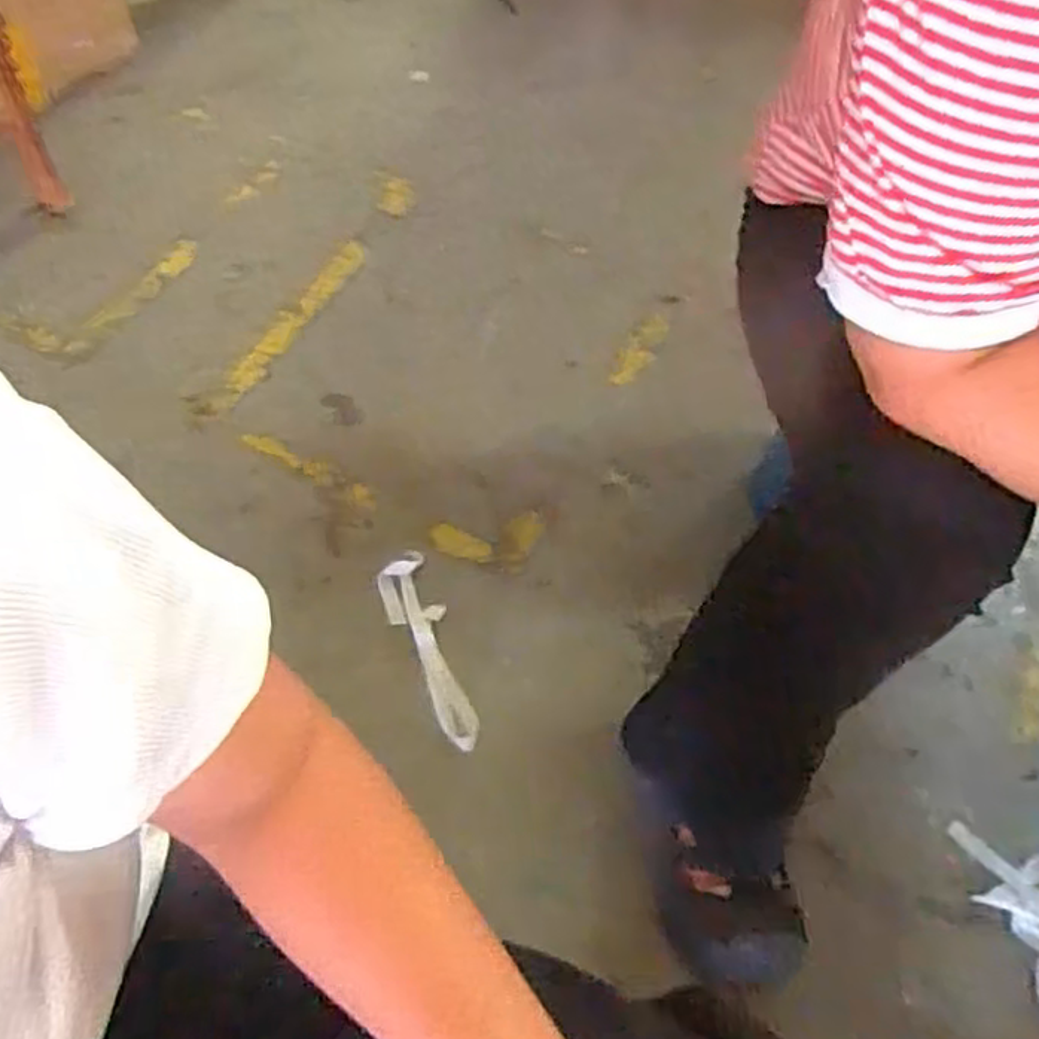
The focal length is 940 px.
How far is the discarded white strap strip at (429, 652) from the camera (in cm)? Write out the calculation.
Opposite edges: (391, 561), (475, 747)
Real size ~ 21.7 cm
Apparent size = sqrt((475 - 391)**2 + (747 - 561)**2) = 204 px
Depth = focal length * real size / apparent size = 940 * 21.7 / 204 = 100.0 cm
